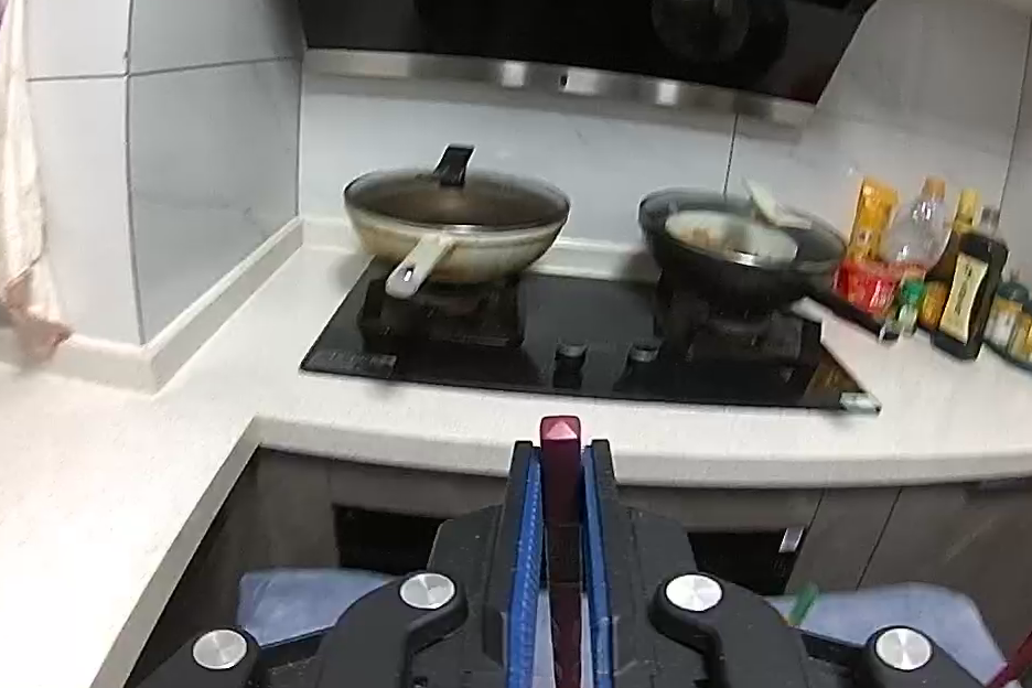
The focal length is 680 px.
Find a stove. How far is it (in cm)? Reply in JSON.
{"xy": [408, 340], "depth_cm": 89.2}
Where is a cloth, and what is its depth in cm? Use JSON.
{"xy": [4, 196], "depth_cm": 53.5}
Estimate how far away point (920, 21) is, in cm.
113.5
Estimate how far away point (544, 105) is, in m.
1.17
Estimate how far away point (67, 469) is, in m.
0.52
